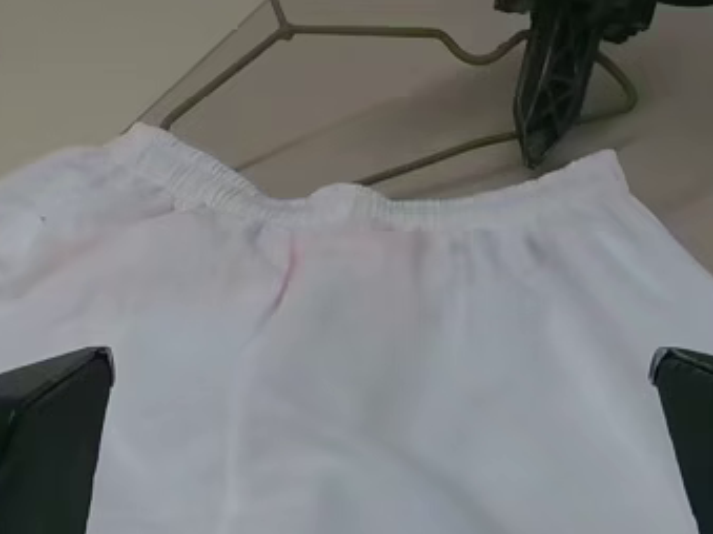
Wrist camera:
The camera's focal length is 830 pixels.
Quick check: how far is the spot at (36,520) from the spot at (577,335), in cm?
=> approx 25.4cm
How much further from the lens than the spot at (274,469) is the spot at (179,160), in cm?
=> I'd say 16.7cm.
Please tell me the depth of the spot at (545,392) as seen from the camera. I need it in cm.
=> The camera is 28.5cm from the spot at (545,392).
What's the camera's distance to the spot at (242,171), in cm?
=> I'd say 43.4cm.
